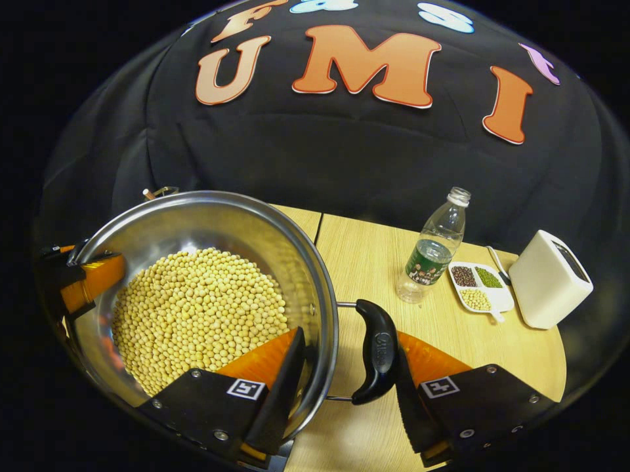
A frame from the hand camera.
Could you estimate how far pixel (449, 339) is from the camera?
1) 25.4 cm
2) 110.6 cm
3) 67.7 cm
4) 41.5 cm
1
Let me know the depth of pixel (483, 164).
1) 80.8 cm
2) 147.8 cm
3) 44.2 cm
3
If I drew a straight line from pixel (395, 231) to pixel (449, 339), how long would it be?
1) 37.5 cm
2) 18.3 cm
1
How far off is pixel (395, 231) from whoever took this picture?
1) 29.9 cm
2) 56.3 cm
2
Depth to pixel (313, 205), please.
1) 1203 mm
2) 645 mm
2
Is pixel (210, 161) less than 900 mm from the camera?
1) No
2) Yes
2
